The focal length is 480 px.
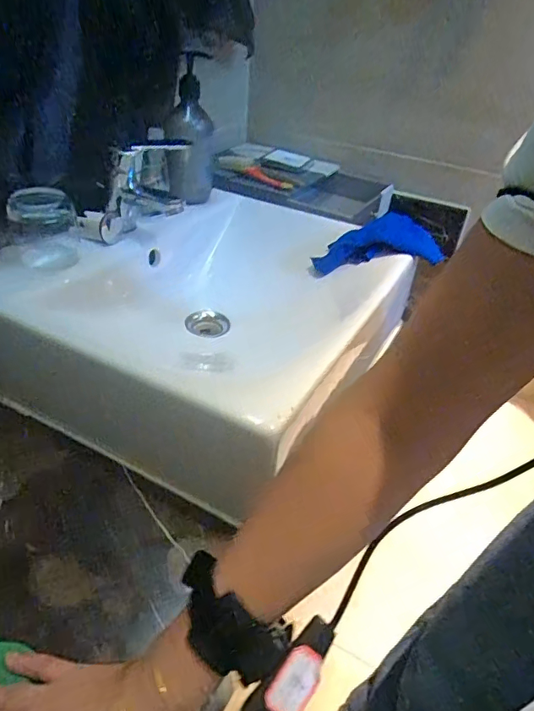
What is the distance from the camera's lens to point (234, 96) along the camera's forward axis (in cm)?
96.3

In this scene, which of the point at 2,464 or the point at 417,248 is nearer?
the point at 2,464

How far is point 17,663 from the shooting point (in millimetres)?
332

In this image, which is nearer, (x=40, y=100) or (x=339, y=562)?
(x=339, y=562)

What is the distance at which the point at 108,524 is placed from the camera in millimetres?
444

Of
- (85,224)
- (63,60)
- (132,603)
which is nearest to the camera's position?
(132,603)

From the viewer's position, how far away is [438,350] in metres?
0.263

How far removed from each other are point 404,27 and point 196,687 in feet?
3.476

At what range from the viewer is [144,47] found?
0.567 meters

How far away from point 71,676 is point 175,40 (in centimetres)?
69.8

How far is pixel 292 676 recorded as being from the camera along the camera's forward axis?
0.278 metres

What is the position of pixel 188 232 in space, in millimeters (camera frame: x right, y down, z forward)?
(-115, -181, 711)

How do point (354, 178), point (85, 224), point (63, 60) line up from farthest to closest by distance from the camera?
point (354, 178), point (85, 224), point (63, 60)

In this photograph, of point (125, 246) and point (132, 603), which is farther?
point (125, 246)

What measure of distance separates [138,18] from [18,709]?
23.86 inches

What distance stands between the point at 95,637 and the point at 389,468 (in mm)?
278

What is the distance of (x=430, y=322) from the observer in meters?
0.267

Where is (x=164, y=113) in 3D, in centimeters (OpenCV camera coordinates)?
(-15.9, -37.5, 74.9)

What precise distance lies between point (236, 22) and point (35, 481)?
79.4 centimetres

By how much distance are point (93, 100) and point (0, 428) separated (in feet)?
1.340

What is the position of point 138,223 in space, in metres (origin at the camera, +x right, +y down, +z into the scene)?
(-0.172, -0.177, 0.645)

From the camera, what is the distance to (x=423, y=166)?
3.079 feet

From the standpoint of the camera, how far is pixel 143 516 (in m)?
0.454
